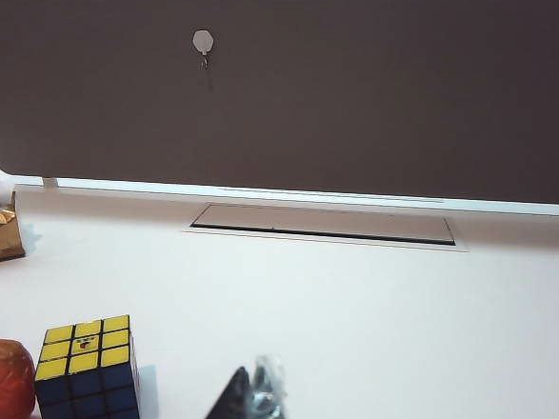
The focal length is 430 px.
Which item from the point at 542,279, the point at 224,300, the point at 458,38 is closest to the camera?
the point at 224,300

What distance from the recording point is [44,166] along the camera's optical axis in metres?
0.782

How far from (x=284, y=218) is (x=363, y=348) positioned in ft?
0.993

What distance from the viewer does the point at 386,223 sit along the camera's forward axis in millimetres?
636

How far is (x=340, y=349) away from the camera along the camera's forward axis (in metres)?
0.379

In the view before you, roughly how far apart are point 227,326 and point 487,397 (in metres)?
0.227

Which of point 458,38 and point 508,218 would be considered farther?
point 508,218

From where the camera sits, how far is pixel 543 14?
0.554m

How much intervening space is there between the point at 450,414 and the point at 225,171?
1.671ft

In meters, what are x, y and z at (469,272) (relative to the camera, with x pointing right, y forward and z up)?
(0.221, 0.500, -0.074)

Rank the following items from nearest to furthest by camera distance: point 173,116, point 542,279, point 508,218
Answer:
point 542,279 → point 508,218 → point 173,116

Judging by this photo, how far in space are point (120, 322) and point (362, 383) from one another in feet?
0.627

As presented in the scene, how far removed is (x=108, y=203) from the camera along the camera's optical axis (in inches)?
28.61

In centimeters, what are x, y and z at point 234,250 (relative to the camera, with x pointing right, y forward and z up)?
(-5.8, 56.0, -5.3)

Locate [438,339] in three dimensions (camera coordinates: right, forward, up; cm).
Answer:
(14.4, 39.0, -11.8)

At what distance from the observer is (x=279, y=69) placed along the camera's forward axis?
0.643 metres

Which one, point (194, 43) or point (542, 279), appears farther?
point (194, 43)

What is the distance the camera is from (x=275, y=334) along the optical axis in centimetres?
40.0

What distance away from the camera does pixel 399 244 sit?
22.53 inches

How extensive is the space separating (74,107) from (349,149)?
454 millimetres

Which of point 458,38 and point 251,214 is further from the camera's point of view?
point 251,214

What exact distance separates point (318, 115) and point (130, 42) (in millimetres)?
307

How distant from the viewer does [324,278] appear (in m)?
0.493
